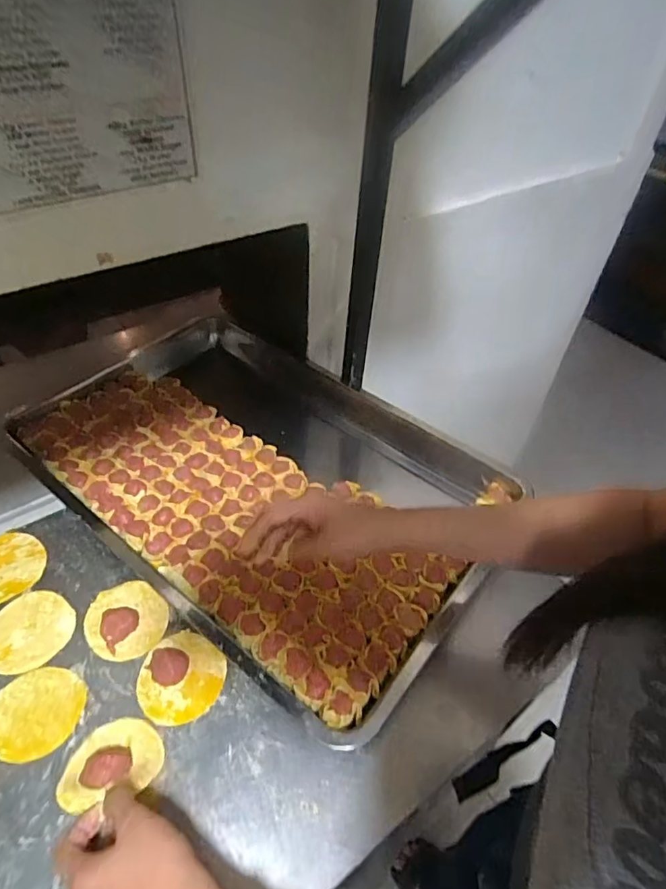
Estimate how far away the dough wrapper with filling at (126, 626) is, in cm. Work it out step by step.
Opposite edges: (83, 622), (169, 622)
True size ≈ 9.0 cm
Size in the image = 169 - 83 = 86 px
Focal length ≈ 520 px
Distance from the camera = focal length × true size / size in the image = 520 × 9.0 / 86 = 54.4 cm
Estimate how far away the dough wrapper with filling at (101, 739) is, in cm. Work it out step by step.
Opposite edges: (55, 790), (164, 747)
True size ≈ 9.9 cm
Size in the image = √((164 - 55)² + (790 - 747)²) = 117 px
Distance from the camera = focal length × true size / size in the image = 520 × 9.9 / 117 = 44.0 cm
